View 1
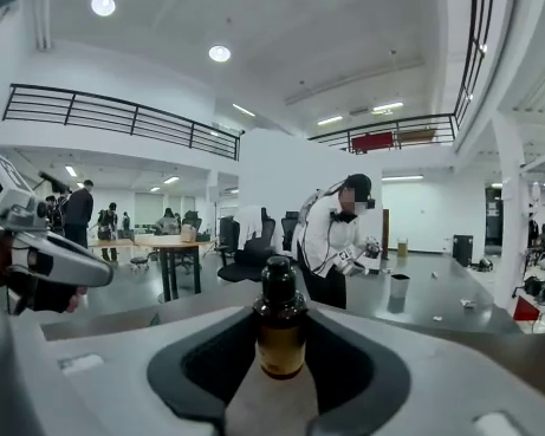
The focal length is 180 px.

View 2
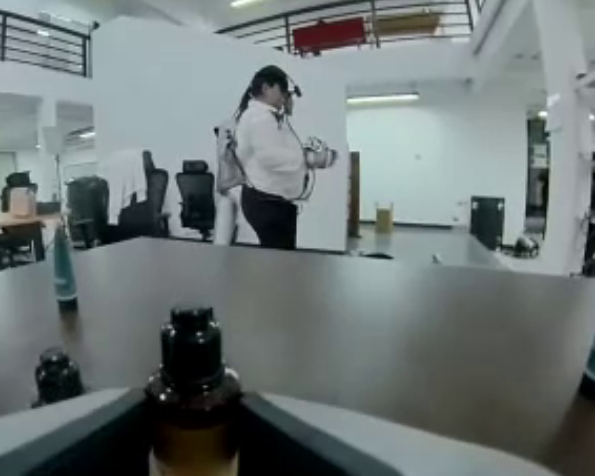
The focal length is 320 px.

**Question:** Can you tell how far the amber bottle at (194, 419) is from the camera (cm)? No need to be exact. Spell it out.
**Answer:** nine centimetres

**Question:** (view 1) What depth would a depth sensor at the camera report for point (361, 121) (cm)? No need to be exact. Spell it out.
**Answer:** six hundred eighty-three centimetres

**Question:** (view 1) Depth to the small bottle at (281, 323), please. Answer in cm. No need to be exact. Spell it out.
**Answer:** nine centimetres

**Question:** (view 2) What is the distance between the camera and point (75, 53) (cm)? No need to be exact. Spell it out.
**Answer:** three hundred ninety-four centimetres

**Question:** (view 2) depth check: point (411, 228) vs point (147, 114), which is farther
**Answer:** point (411, 228)

